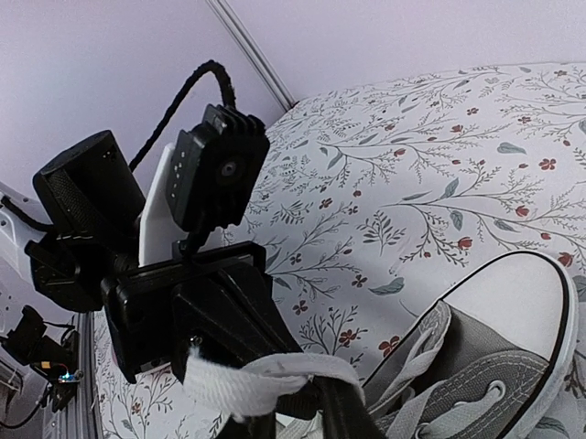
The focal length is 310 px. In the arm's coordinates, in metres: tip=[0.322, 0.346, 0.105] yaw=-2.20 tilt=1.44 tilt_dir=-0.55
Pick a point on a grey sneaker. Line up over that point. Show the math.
Grey sneaker: at (477, 370)
Spot straight below the gripper: (389, 434)
Gap right in the image ~ 0.055 m
Gap up in the image ~ 0.001 m
Image right, in the arm's axes = (cos(yaw), sin(yaw)) = (cos(-2.20), sin(-2.20)) = (-0.589, -0.808)
Image up, in the arm's axes = (-sin(yaw), cos(yaw)) = (0.808, -0.589)
Move = gap right * image right + gap up * image up = 0.055 * (-0.589, -0.808) + 0.001 * (0.808, -0.589) = (-0.032, -0.045) m
Target = tip + move = (0.322, 0.346) + (-0.032, -0.045) = (0.290, 0.301) m
Length of the move = sqrt((-0.032)**2 + (-0.045)**2) = 0.055 m
Lined up to begin with (within 0.02 m)? 0.055 >= 0.02, so no
